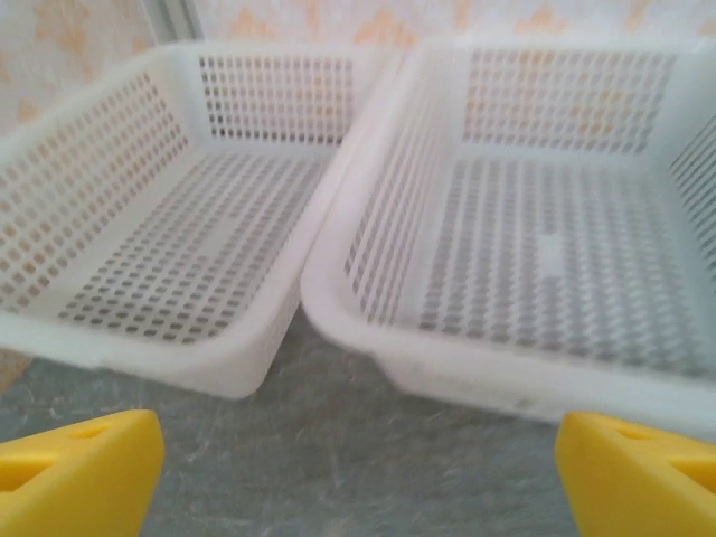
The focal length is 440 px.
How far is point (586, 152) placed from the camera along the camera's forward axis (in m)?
0.41

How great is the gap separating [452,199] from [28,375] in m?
0.35

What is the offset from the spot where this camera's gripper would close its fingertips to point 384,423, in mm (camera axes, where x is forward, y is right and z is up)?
(164, 17, -56)

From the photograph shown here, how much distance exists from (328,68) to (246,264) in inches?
8.02

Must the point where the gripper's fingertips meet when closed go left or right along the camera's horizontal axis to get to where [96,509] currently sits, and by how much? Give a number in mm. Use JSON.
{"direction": "left", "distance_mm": 44}

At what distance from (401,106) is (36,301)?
308mm

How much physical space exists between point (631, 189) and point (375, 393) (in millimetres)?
291

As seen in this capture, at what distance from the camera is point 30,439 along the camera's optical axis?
0.08 metres

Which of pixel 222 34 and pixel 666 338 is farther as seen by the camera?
pixel 222 34

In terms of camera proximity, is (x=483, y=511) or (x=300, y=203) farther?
(x=300, y=203)

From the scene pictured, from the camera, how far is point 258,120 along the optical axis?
1.510ft

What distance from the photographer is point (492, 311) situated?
29.8cm

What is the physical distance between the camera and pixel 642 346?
0.27m

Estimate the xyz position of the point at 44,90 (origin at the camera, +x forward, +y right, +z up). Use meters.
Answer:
(0.347, -0.246, 0.143)

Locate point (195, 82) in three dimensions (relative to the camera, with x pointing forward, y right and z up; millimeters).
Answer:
(454, -164, 195)

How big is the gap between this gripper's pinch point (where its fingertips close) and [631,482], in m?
0.05

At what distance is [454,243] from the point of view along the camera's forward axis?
13.76 inches

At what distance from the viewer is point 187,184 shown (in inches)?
17.35

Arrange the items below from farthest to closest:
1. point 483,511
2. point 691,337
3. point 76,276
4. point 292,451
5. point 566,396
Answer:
point 76,276 → point 691,337 → point 292,451 → point 483,511 → point 566,396

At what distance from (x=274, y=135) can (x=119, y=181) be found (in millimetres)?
159

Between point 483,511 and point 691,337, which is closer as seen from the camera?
point 483,511

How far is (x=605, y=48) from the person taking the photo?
36.7 centimetres

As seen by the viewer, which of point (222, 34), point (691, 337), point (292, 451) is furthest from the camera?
point (222, 34)

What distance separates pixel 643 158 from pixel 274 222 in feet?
1.11

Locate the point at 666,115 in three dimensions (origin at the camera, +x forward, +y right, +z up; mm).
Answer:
(375, 270, 132)

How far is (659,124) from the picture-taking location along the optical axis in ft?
1.25

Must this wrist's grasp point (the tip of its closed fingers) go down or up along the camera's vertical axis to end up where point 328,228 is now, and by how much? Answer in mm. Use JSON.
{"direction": "up", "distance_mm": 55}
